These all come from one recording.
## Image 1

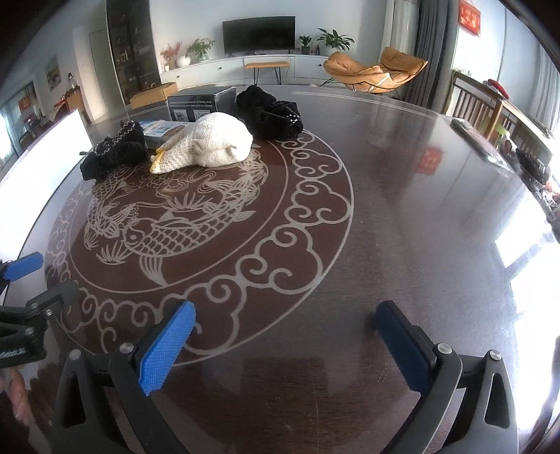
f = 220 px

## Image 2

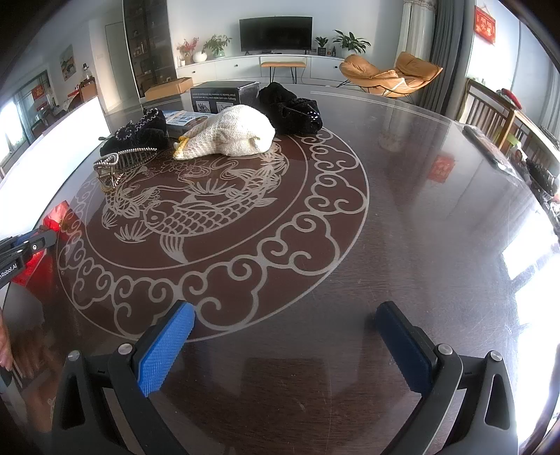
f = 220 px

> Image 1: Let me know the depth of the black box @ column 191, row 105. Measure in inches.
8.1 inches
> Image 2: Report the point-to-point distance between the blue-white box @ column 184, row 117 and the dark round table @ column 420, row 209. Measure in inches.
11.5 inches
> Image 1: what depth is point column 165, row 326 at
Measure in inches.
3.2 inches
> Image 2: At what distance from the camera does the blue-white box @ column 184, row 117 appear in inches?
9.0 inches
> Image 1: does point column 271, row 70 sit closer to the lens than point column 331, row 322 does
no
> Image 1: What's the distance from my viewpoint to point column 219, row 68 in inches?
75.6 inches
